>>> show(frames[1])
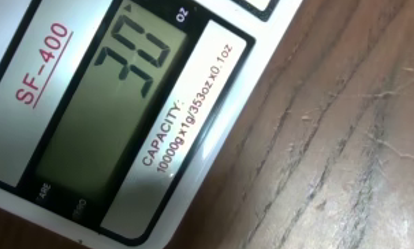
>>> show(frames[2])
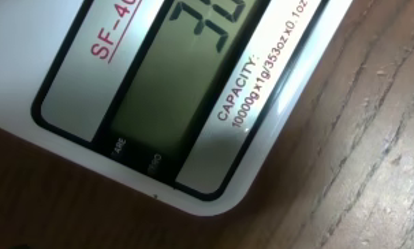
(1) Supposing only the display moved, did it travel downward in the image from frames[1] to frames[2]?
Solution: No.
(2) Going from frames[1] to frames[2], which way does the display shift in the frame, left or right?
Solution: Right.
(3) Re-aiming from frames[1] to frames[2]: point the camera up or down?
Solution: Down.
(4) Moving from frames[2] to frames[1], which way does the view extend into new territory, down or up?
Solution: Up.
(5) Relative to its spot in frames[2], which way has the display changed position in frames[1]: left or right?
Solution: Left.
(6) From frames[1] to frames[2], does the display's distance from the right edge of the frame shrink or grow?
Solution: Shrink.
